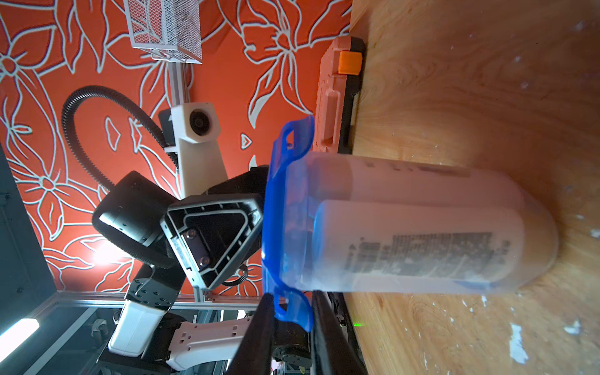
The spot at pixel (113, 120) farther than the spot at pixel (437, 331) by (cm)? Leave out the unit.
38.8
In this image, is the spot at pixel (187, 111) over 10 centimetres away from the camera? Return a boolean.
True
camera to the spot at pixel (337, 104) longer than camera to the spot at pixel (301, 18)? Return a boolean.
False
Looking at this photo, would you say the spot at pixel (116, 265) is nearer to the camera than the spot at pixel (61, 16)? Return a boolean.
False
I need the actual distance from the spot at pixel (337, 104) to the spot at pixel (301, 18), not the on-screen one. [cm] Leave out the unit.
27.2
